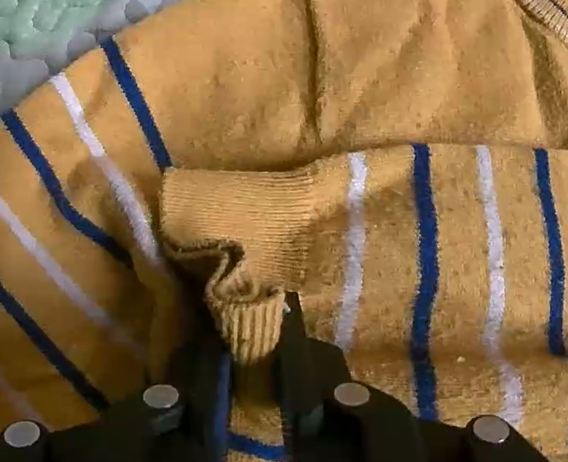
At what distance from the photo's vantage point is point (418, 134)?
0.13 meters

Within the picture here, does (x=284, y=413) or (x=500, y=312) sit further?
(x=500, y=312)

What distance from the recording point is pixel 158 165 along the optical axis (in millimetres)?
140

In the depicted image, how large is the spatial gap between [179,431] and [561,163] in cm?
13.1

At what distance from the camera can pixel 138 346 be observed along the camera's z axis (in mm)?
130

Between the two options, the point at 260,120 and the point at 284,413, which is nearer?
the point at 284,413

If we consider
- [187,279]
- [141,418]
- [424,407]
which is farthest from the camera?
[187,279]

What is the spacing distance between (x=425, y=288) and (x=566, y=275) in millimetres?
46

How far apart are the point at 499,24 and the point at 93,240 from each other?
0.16 metres

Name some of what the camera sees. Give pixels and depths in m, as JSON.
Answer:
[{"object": "small mustard-yellow sweater", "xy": [402, 78], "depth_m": 0.135}]

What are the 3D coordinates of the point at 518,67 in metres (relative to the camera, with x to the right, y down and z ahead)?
(0.086, -0.057, 0.139)

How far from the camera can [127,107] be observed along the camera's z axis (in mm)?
139

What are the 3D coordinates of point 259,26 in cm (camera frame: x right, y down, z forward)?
(-0.8, -7.0, 14.2)

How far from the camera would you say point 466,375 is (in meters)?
0.10

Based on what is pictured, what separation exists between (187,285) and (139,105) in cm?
6.3

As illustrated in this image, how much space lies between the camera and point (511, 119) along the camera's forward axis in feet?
0.44

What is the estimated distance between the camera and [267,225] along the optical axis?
0.390 ft

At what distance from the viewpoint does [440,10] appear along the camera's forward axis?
0.14m
